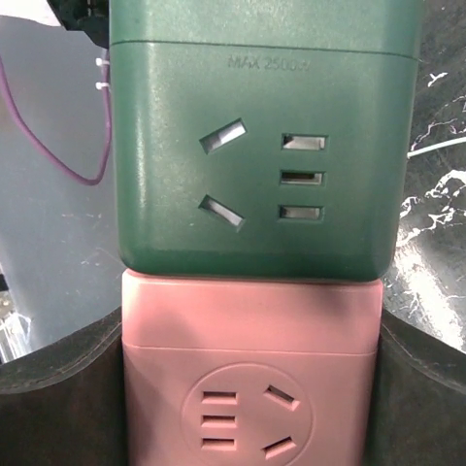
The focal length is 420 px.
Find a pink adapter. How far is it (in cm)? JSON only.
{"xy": [252, 311], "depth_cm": 8.8}
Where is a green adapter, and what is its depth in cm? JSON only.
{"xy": [257, 146], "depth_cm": 8.0}
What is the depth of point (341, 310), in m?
0.09
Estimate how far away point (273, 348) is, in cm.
8.9
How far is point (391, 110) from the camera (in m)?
0.08
